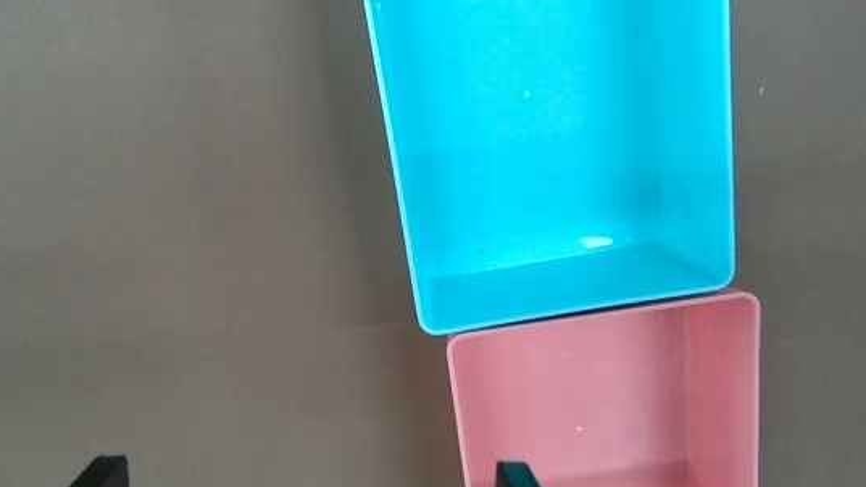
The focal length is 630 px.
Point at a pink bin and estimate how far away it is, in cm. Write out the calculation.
Position in the image: (629, 407)
Edge pixels: (465, 474), (756, 435)
Size in pixels = sqrt((756 - 465)^2 + (474 - 435)^2) = 294 px
Actual size: about 25.7 cm
Distance from the camera = focal length * actual size / size in pixels = 630 * 25.7 / 294 = 55.1 cm
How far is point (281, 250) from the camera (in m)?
0.574
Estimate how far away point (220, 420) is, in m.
0.622
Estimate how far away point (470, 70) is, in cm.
52.7
